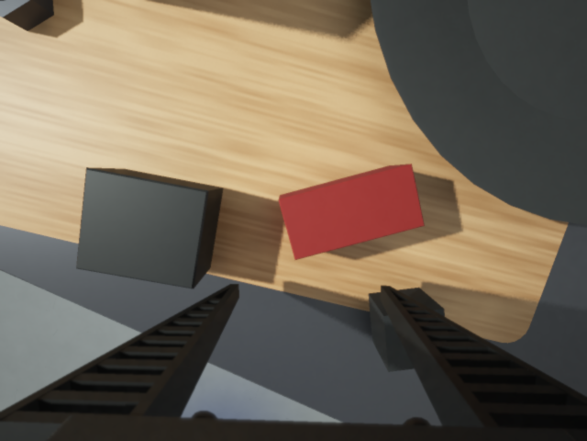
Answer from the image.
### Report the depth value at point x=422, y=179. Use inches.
about 6.3 in

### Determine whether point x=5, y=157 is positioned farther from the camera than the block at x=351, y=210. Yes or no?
yes

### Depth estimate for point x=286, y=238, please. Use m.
about 0.164 m

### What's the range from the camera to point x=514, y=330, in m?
about 0.174 m

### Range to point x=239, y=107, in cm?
about 15.4 cm

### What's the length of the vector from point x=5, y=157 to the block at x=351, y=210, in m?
about 0.169 m

